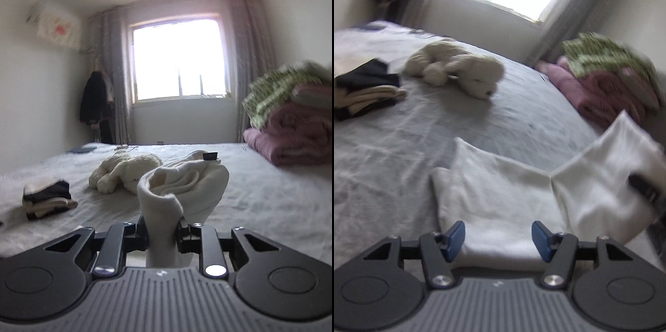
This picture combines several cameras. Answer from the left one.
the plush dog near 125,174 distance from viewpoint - 22.4in
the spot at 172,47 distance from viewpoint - 94.1in
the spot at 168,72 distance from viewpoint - 98.2in
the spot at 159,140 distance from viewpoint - 101.9in
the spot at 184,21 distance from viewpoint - 87.2in
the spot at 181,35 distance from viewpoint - 90.8in
